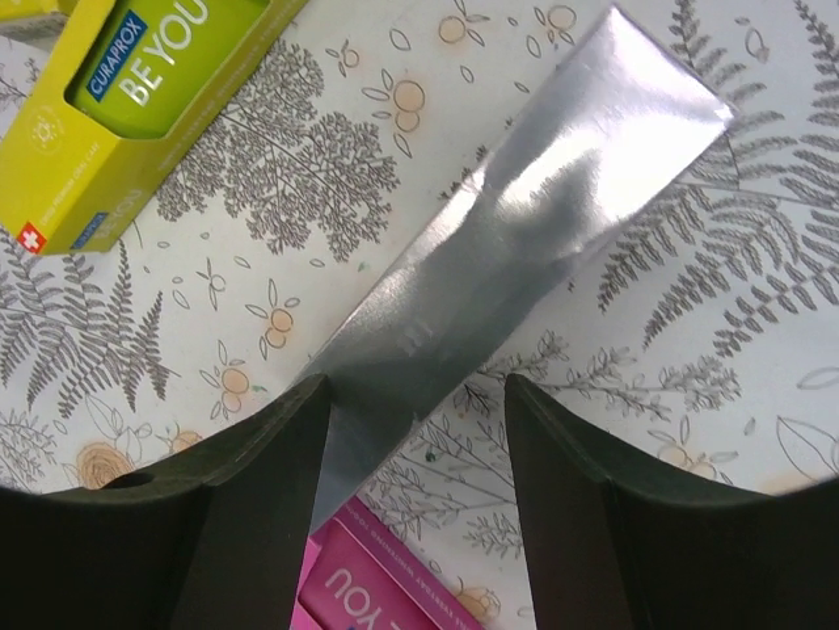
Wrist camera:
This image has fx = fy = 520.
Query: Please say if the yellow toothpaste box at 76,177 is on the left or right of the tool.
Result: left
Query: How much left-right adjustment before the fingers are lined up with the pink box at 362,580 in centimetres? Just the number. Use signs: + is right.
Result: -2.0
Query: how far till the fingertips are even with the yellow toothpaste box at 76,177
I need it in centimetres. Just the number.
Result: 6.9
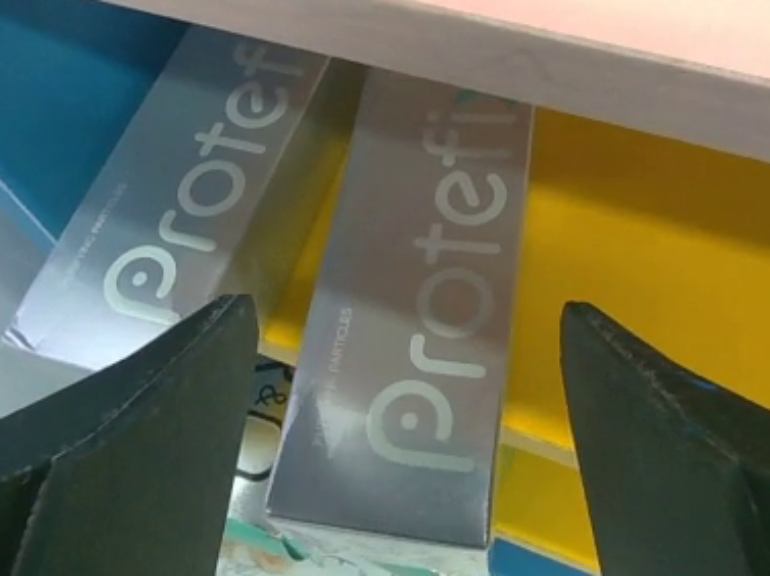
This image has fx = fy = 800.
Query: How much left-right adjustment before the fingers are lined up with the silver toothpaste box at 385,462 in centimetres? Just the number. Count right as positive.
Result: -0.4
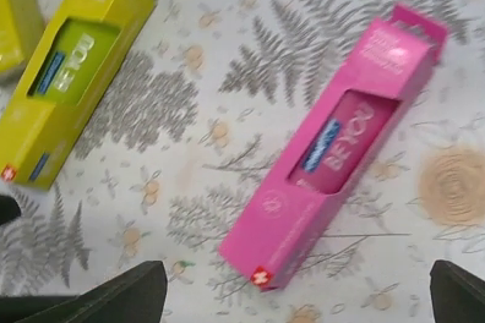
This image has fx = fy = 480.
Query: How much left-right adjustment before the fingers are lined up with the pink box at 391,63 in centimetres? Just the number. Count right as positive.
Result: 4.9
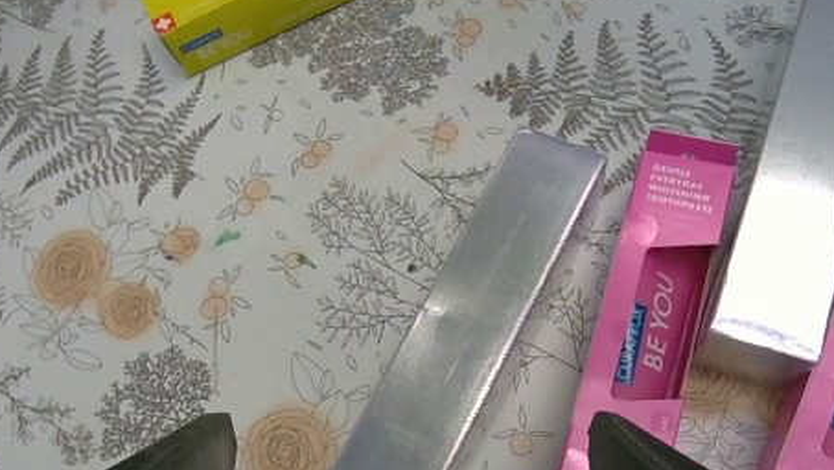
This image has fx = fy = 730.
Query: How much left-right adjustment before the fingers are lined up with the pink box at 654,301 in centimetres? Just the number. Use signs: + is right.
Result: 9.2
